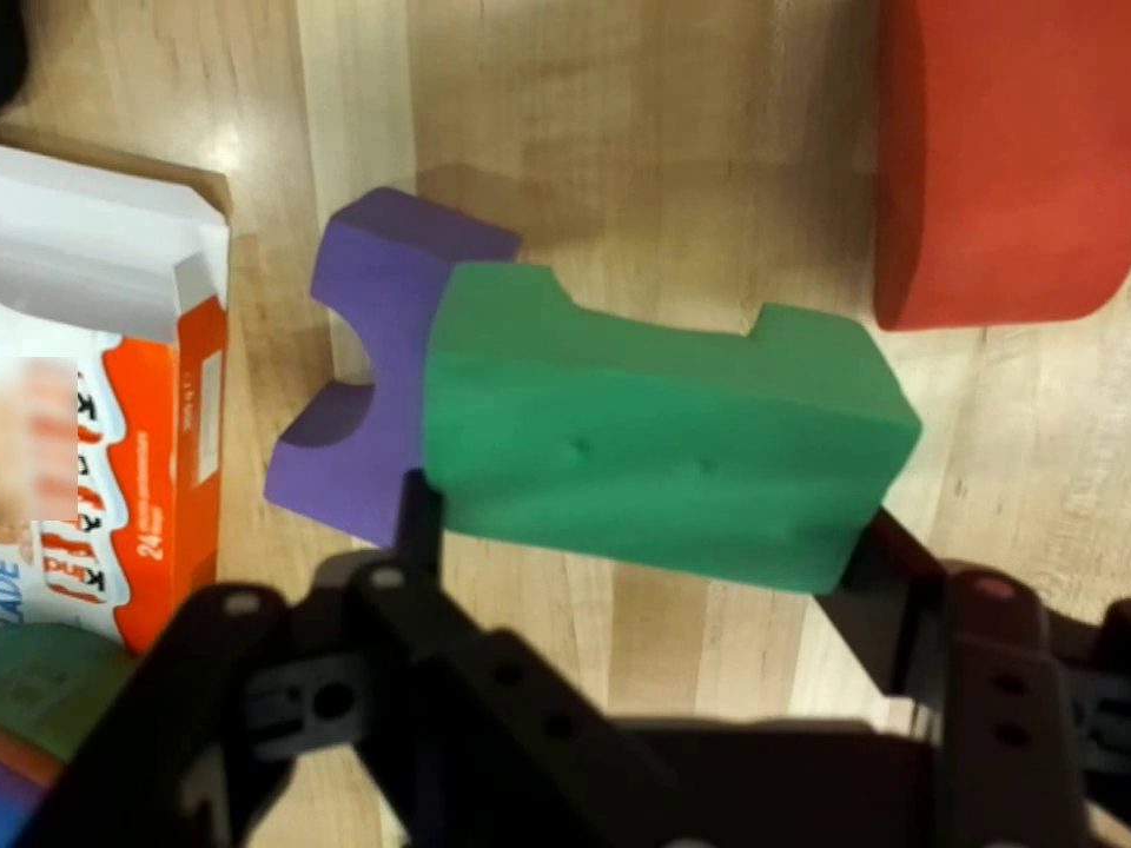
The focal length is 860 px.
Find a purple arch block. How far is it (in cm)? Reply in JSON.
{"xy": [382, 340], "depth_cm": 19.0}
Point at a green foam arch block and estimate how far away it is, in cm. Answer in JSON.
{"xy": [663, 448], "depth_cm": 13.5}
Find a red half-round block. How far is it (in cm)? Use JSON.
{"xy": [1024, 164], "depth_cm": 14.7}
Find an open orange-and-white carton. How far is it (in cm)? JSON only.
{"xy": [180, 437], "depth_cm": 22.9}
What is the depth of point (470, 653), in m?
0.096
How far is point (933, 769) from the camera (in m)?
0.081
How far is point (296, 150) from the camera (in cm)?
21.8
